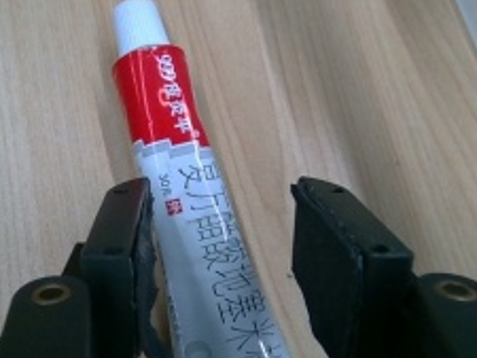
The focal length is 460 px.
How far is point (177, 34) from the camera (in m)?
0.143
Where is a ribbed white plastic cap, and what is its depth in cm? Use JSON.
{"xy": [140, 32], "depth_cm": 12.1}
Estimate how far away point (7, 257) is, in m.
0.123
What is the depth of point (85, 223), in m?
0.126
